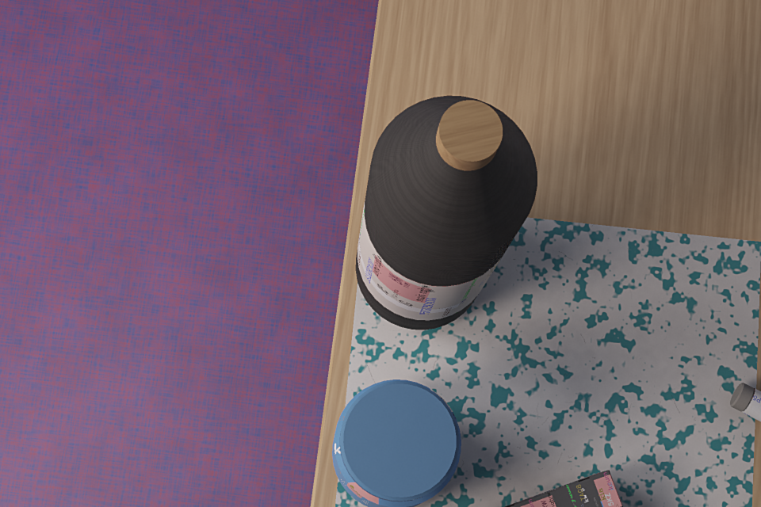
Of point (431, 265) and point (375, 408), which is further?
point (375, 408)

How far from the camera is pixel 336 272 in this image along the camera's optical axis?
158.4 centimetres

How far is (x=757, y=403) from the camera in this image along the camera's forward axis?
3.046ft

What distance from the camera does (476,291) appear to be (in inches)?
34.24

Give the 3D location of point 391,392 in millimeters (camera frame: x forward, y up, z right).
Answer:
(832, -83, 6)

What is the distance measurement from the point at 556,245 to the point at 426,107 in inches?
10.72

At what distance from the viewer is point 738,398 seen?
0.929 m

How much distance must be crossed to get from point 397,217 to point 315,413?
0.862 metres

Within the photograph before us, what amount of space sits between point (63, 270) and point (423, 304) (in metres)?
0.813

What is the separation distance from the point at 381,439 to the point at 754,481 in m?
0.276

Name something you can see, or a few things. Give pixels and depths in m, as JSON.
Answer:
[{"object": "bottle", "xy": [441, 208], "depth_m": 0.692}]

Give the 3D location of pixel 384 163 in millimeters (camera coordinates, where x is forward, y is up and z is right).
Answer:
(715, 46, 2)

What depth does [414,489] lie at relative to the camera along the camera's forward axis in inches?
32.30

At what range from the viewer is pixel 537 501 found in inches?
34.97

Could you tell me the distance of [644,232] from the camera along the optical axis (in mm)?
969

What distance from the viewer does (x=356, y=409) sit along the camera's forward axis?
82.9 centimetres

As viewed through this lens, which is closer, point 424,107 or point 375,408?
point 424,107

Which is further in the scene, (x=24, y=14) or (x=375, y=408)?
(x=24, y=14)
